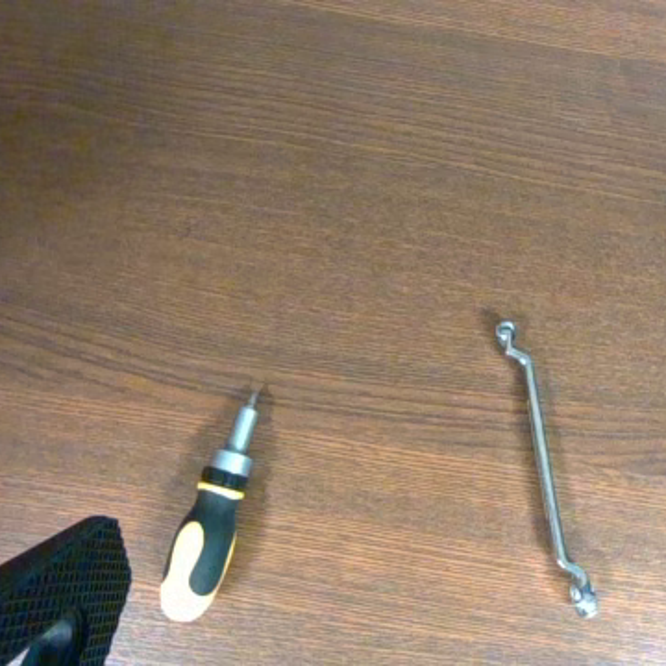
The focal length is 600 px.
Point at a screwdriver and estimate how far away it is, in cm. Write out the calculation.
Location: (204, 537)
Endpoints: (178, 619), (254, 391)
Span in the image = √((254 - 178)² + (619 - 391)²) = 240 px
Real span ≈ 12.1 cm
Depth = focal length · real span / span in the image = 600 · 12.1 / 240 = 30.2 cm
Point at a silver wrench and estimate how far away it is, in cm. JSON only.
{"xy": [583, 594], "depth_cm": 31.4}
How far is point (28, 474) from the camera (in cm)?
33.0
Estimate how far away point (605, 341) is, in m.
0.360
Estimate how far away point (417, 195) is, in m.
0.378
